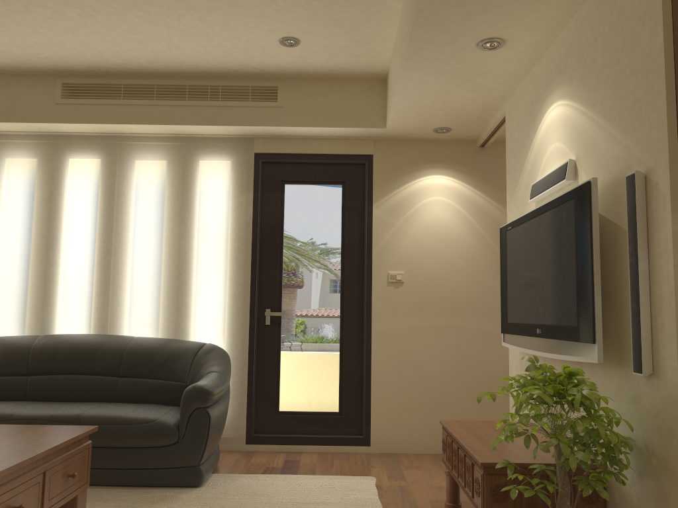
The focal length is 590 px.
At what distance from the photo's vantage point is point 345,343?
15.9ft

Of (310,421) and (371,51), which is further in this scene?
(310,421)

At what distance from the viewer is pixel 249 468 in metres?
4.21

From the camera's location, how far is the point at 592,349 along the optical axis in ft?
7.91

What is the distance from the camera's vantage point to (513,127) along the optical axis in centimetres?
391

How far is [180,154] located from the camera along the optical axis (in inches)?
196

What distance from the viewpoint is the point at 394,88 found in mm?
3994

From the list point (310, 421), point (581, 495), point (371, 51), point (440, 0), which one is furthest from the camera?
point (310, 421)

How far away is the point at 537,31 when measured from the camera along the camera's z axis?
10.1 feet

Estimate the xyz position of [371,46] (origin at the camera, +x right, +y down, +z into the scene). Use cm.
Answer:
(23, -147, 416)

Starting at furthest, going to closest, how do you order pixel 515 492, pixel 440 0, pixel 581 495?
pixel 440 0 → pixel 581 495 → pixel 515 492

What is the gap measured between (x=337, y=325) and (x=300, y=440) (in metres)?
0.97

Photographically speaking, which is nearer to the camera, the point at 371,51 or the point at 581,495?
the point at 581,495

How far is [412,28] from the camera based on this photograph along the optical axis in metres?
3.07

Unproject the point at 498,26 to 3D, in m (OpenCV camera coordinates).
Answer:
(0.83, -1.17, 3.03)

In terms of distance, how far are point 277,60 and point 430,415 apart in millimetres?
3045

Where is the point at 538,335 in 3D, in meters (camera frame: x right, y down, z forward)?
(1.03, 0.42, 3.02)

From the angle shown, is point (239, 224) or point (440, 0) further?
point (239, 224)

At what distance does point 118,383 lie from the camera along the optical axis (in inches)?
171

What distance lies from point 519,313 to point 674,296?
4.46 ft

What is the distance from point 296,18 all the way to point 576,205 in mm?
2211

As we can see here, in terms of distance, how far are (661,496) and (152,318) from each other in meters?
3.85

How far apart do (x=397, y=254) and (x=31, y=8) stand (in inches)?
123
